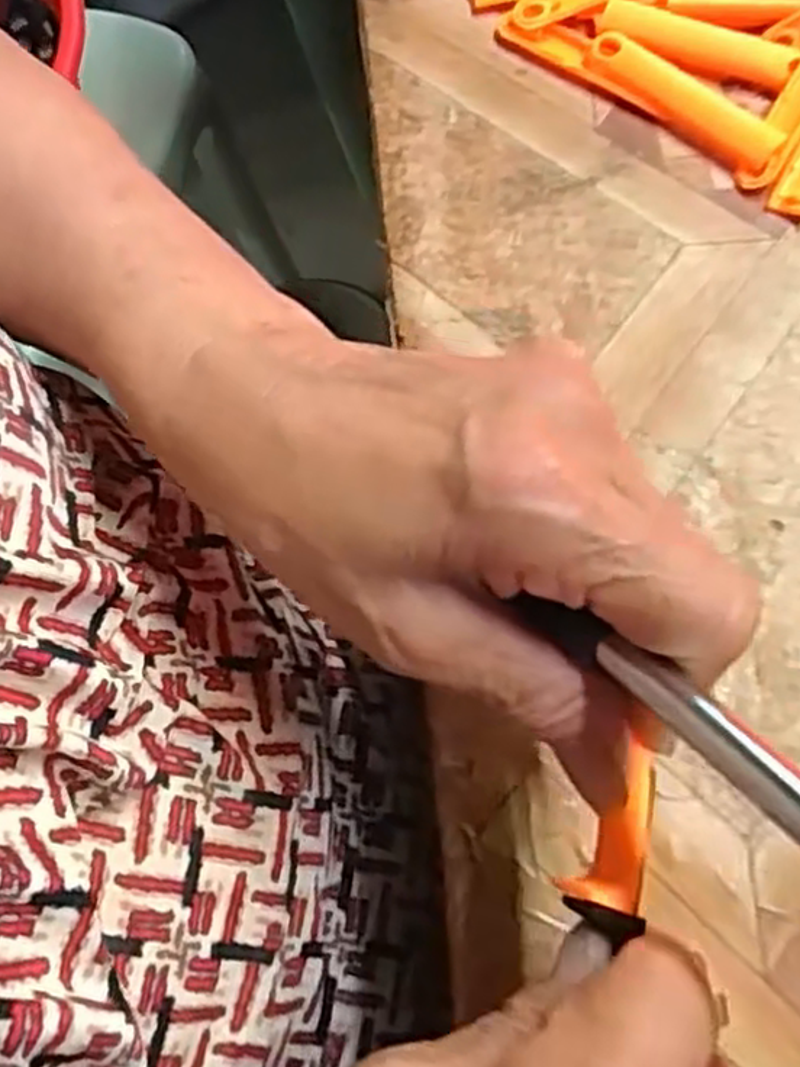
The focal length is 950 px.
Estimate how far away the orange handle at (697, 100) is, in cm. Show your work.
Endpoints: (595, 36), (773, 169)
Physical size ≈ 7.8 cm
Size in the image = √((773 − 595)² + (169 − 36)²) = 222 px
Distance from the camera = focal length × physical size ÷ size in the image = 950 × 7.8 ÷ 222 = 33.4 cm
